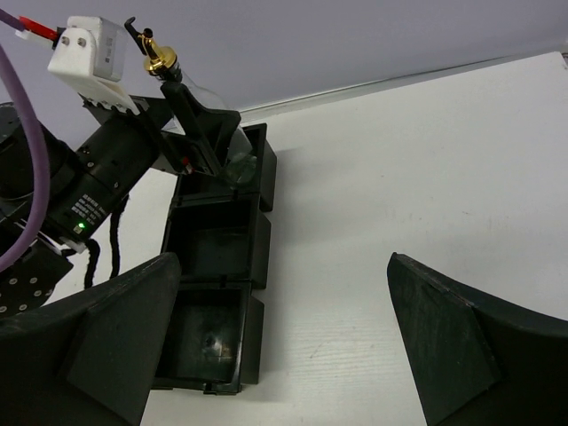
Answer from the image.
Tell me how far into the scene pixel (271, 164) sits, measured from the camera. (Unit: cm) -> Around 53.9 centimeters.
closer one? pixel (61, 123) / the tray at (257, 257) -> The tray at (257, 257).
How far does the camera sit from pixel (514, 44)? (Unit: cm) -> Around 53.3 centimeters.
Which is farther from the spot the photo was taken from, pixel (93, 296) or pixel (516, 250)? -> Pixel (516, 250).
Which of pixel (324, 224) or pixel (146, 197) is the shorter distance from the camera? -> Pixel (324, 224).
